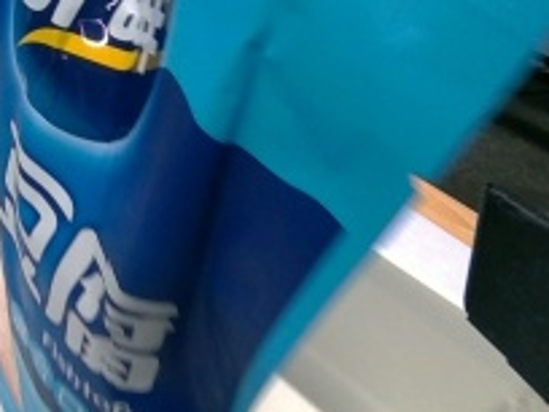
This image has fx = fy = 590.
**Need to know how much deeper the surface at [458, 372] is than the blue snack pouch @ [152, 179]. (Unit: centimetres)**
approx. 16.0cm

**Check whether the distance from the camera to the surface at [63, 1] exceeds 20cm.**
no

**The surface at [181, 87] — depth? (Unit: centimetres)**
approx. 10.4cm

